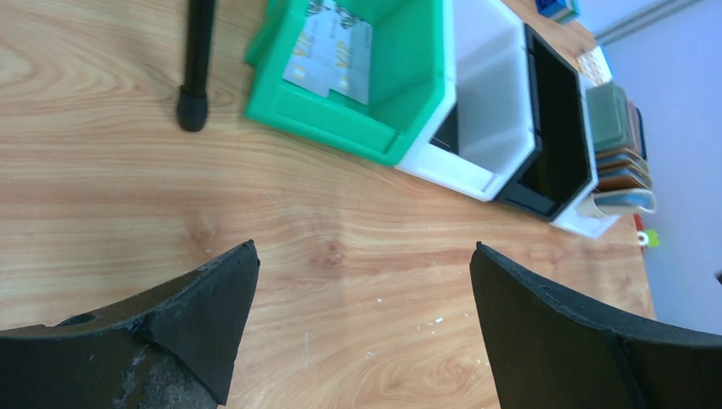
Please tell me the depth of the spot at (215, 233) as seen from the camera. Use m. 0.224 m
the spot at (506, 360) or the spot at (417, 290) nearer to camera the spot at (506, 360)
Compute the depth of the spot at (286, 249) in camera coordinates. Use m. 0.251 m
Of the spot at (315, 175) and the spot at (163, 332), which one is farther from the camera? the spot at (315, 175)
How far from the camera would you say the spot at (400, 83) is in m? 0.289 m
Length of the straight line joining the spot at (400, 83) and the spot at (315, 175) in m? 0.099 m
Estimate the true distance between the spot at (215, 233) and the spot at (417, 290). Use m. 0.174 m
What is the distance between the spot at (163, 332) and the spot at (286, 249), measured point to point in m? 0.172 m
